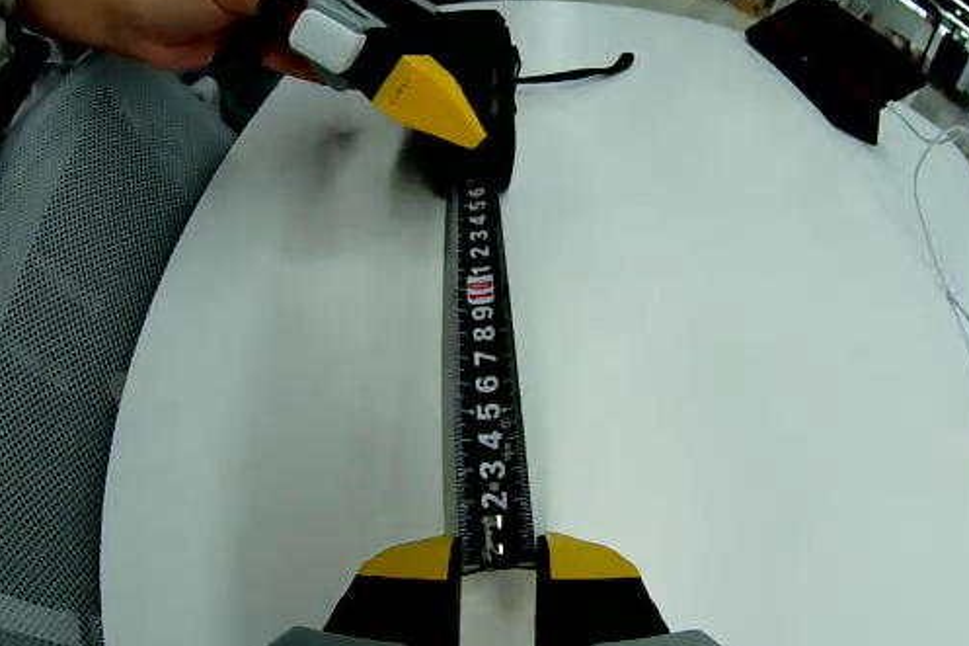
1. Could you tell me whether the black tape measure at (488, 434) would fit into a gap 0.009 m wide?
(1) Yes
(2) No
2
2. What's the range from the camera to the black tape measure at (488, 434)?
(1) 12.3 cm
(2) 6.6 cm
1
